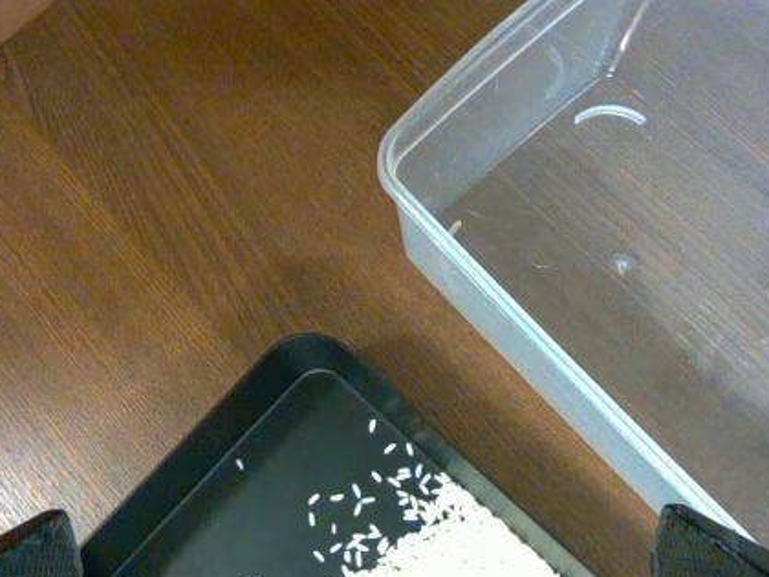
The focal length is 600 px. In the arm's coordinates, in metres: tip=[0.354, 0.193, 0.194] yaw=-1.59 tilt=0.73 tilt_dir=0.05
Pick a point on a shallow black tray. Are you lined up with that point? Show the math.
Shallow black tray: pixel (211, 528)
Going straight down, the gripper lands at: (391, 509)
Offset right in the image: about -0.088 m
Offset up in the image: about -0.010 m
Image right, in the arm's axes = (cos(yaw), sin(yaw)) = (cos(-1.59), sin(-1.59)) = (-0.019, -1.000)
Image up, in the arm's axes = (-sin(yaw), cos(yaw)) = (1.000, -0.019)
Move = offset right * image right + offset up * image up = -0.088 * (-0.019, -1.000) + (-0.010) * (1.000, -0.019) = (-0.008, 0.088) m
Target = tip + move = (0.354, 0.193) + (-0.008, 0.088) = (0.346, 0.281) m
Distance to move = sqrt((-0.008)^2 + 0.088^2) = 0.088 m
Lined up (within 0.02 m)? 0.088 >= 0.02, so no
